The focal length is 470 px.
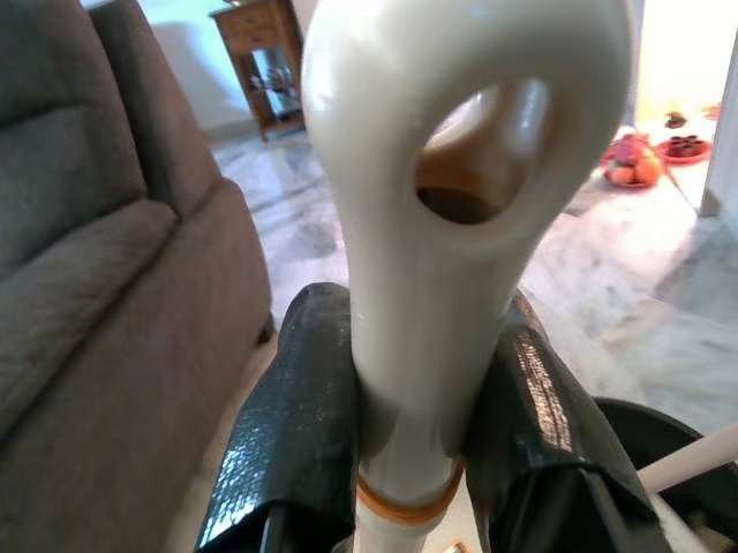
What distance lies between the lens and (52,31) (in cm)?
76.4

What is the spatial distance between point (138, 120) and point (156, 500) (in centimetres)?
66.3

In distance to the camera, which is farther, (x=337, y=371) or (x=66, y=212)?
(x=66, y=212)

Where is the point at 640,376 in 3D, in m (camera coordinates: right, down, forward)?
(0.505, 0.191, 0.882)

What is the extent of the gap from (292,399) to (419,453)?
25mm

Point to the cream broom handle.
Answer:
(449, 207)

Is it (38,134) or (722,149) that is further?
(722,149)

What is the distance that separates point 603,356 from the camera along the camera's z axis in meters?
0.944

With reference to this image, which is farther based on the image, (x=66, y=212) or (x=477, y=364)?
(x=66, y=212)

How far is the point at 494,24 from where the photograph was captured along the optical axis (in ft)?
0.144

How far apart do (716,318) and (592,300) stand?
0.237 metres

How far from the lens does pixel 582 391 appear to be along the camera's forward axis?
0.266 ft

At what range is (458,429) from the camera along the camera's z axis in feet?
0.241

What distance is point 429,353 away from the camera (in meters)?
0.060

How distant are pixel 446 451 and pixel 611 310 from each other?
1.105m

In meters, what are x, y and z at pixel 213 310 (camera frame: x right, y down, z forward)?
(-0.312, 0.071, 0.927)

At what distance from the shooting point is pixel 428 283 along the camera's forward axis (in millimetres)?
55

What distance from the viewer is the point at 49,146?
79.1 centimetres
